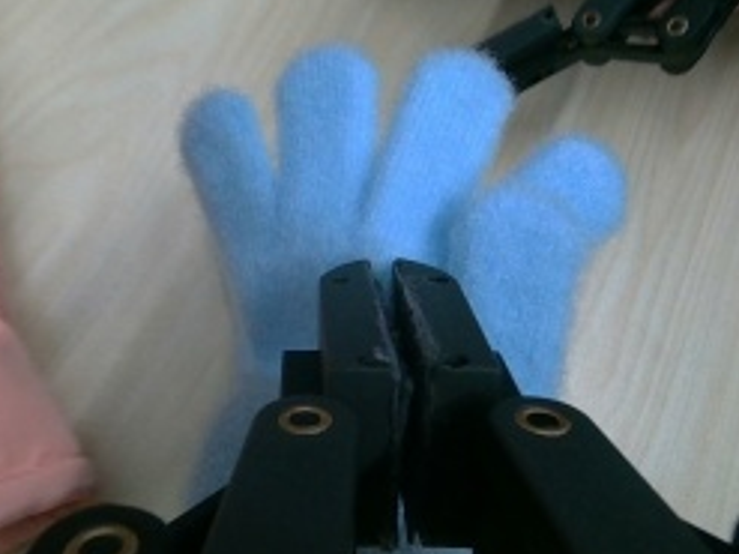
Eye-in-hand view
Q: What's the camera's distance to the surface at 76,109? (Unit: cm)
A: Roughly 19.4cm.
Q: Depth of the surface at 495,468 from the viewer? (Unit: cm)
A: Roughly 7.2cm.
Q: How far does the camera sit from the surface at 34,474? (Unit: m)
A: Roughly 0.120m.
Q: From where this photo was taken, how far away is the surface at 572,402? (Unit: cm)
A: Roughly 19.5cm.
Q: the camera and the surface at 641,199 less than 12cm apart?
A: No.
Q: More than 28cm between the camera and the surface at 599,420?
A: No.
